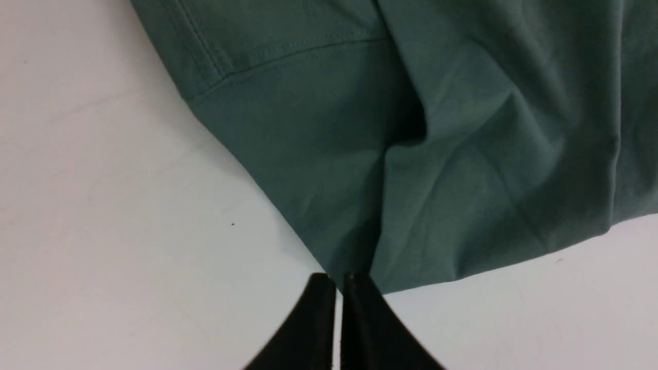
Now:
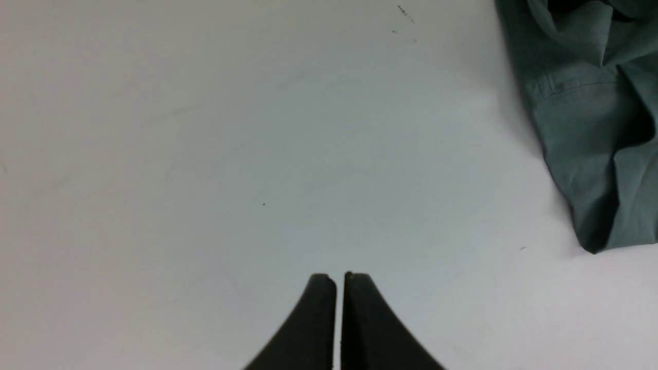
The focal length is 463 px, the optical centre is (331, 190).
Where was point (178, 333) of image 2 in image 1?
out of view
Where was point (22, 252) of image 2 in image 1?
out of view
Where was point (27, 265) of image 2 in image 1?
out of view
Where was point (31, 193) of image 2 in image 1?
out of view
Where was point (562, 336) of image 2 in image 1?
[589, 351]
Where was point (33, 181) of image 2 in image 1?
out of view
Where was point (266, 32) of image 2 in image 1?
out of view
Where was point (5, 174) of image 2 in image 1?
out of view
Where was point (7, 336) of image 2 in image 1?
out of view
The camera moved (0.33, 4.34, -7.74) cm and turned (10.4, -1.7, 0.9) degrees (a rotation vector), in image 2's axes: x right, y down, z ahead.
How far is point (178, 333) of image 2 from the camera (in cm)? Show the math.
Match in image 1: out of view, so can't triangulate
Depth ~ 27.0 cm
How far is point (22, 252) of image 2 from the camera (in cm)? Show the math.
Match in image 1: out of view, so can't triangulate
Depth ~ 24.3 cm
